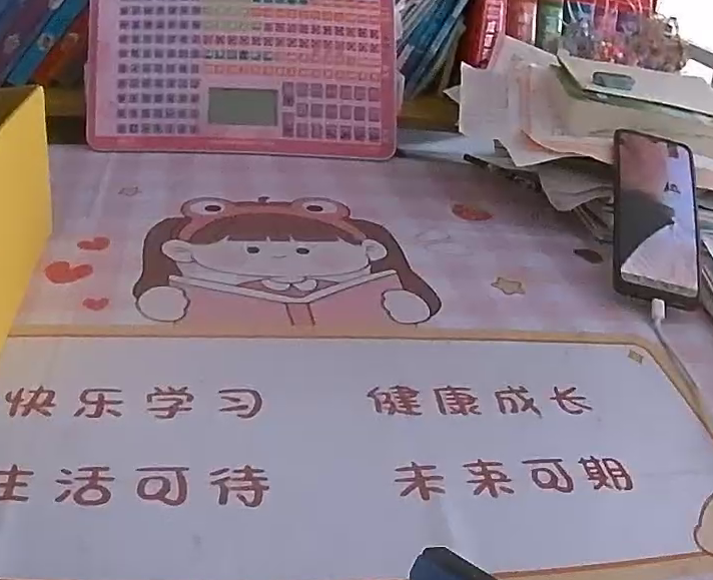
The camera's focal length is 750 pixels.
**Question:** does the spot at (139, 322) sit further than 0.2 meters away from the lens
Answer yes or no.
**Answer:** yes

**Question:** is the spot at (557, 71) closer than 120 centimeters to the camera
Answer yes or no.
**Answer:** yes

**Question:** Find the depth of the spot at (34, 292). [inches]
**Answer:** approx. 18 inches

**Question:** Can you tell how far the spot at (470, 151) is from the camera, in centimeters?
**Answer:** approx. 82 centimeters

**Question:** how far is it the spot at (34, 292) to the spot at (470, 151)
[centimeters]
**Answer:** approx. 52 centimeters

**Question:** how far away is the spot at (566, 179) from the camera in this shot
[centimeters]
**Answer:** approx. 65 centimeters

